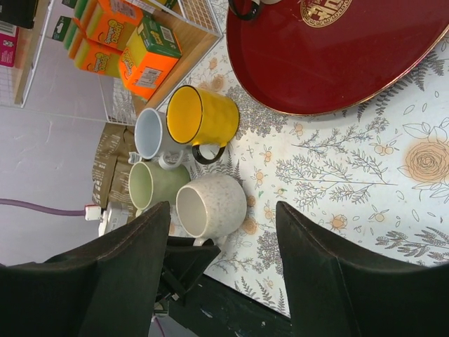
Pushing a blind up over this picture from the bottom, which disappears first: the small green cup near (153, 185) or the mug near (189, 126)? the small green cup
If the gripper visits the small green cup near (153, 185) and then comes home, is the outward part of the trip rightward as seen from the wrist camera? no
